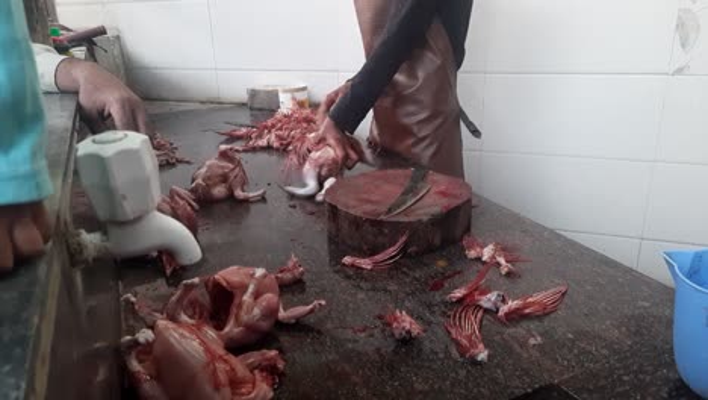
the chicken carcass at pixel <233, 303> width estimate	13.7 centimeters
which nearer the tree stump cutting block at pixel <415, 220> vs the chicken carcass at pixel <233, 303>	The chicken carcass
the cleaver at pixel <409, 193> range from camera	161.4 centimeters
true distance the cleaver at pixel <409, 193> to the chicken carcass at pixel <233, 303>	51.0 centimeters
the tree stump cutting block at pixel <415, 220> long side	30.2 centimeters
